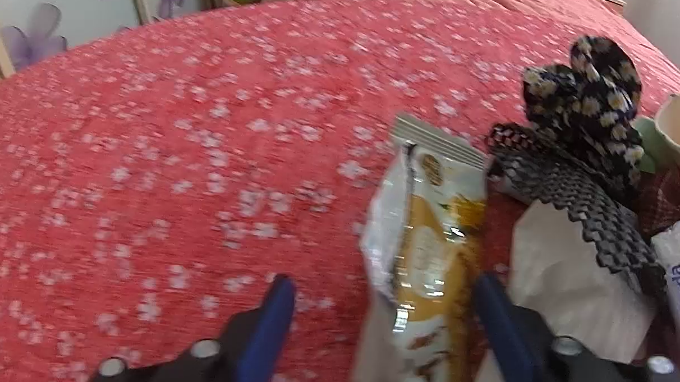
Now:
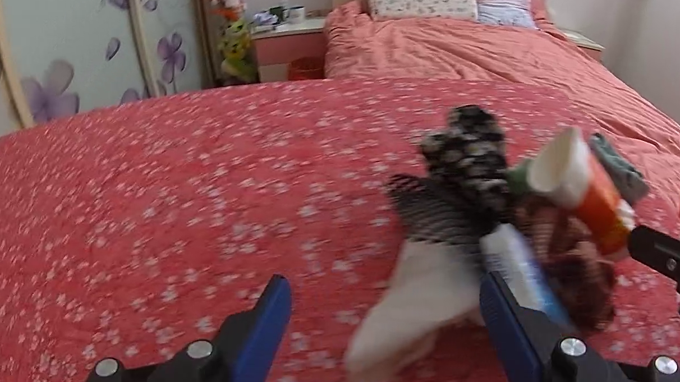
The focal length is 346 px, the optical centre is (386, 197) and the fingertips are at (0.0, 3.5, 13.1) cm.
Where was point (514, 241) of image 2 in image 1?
out of view
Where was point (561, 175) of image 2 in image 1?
out of view
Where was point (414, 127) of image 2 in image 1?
[478, 59]
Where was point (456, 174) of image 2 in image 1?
[588, 132]
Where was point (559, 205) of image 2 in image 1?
out of view
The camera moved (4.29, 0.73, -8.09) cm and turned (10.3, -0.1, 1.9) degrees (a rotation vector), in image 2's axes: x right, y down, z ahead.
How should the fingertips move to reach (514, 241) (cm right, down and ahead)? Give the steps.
In image 1: out of view, so can't triangulate
Depth by eye ≈ 15.9 cm
Right of the camera ≈ 6.2 cm
Down from the camera ≈ 2.2 cm
From the fingertips = (right, down, depth) - fingertips = (6.2, 2.2, 15.9) - (0.0, 3.5, 13.1) = (6.2, -1.3, 2.8) cm
If I closed now, would that point be between the fingertips? no
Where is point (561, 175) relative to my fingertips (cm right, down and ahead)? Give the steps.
In image 1: out of view, so can't triangulate
Depth by eye ≈ 17.3 cm
Right of the camera ≈ 9.6 cm
Down from the camera ≈ -1.2 cm
From the fingertips = (right, down, depth) - fingertips = (9.6, -1.2, 17.3) - (0.0, 3.5, 13.1) = (9.6, -4.7, 4.2) cm
If I closed now, would that point be between the fingertips? no
